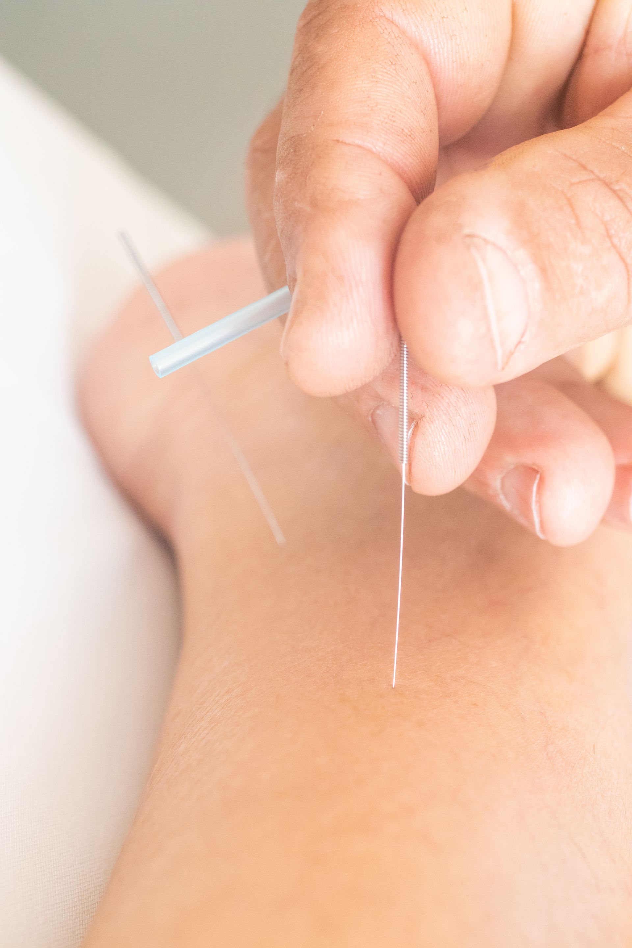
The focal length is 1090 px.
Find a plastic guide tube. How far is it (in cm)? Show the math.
Location: (220, 332)
Endpoints: (153, 368), (290, 296)
Size in pixels = √((290 − 153)² + (368 − 296)²) = 155 px
Actual size ≈ 1.8 cm
Distance = focal length × actual size ÷ size in pixels = 1090 × 1.8 ÷ 155 = 12.7 cm
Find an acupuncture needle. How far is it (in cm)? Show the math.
Location: (405, 464)
Endpoints: (393, 686), (405, 342)
Size in pixels = √((405 − 393)² + (686 − 342)²) = 344 px
Actual size ≈ 4.2 cm
Distance = focal length × actual size ÷ size in pixels = 1090 × 4.2 ÷ 344 = 13.3 cm
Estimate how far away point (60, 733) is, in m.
0.156
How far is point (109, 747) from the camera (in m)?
0.157
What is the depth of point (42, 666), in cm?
16.5
